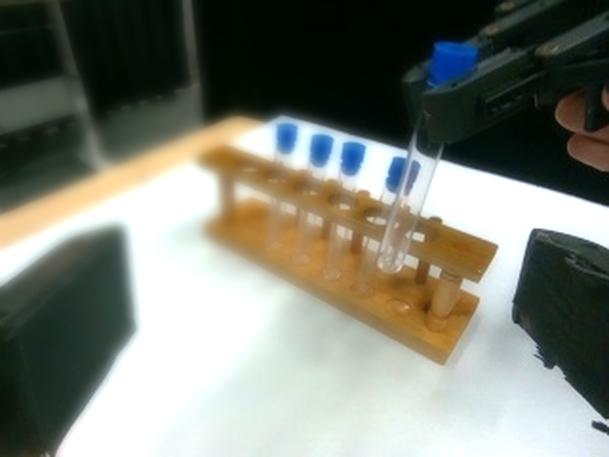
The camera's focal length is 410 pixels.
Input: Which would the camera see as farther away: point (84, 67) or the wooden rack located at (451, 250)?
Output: Point (84, 67), by depth.
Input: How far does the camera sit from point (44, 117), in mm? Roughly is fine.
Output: 1598mm from the camera.
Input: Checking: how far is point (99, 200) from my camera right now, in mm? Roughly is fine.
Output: Roughly 480mm from the viewpoint.
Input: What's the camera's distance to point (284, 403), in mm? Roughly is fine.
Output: It's 262mm away.
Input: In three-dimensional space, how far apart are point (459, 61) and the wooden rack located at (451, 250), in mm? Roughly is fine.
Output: That's roughly 126mm.
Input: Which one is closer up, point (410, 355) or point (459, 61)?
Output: Point (459, 61).
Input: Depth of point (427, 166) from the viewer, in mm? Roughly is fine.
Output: It's roughly 190mm from the lens.
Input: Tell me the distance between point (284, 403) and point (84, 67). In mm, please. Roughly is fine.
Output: I get 2299mm.
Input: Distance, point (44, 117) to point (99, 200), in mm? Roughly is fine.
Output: About 1435mm.
